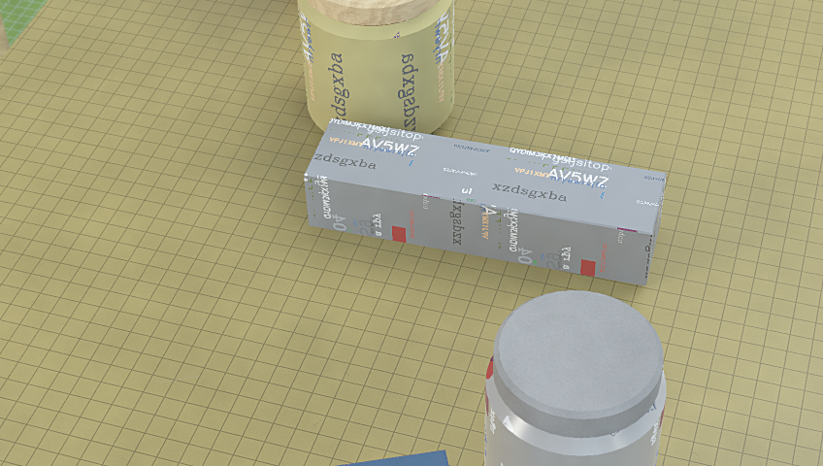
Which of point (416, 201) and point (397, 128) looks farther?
point (397, 128)

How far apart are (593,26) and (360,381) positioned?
0.312 meters

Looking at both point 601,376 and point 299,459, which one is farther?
point 299,459

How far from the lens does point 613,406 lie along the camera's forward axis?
54.1cm

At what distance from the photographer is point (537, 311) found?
1.885 ft

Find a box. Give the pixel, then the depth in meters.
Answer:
[486,200], 0.766 meters

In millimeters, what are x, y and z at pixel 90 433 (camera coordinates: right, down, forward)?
(-152, 95, 714)

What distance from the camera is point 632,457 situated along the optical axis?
0.561 metres

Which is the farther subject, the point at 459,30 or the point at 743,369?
the point at 459,30

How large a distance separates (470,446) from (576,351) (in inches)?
6.22

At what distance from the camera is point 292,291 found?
0.777 metres

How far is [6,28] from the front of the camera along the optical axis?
8.118 ft

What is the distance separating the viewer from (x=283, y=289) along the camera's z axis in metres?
0.778

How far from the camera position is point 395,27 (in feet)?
2.606

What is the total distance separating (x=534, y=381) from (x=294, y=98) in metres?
0.381

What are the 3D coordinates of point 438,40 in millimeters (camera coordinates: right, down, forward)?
(14, -104, 814)

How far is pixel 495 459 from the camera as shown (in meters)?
0.584

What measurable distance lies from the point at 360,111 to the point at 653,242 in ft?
0.585
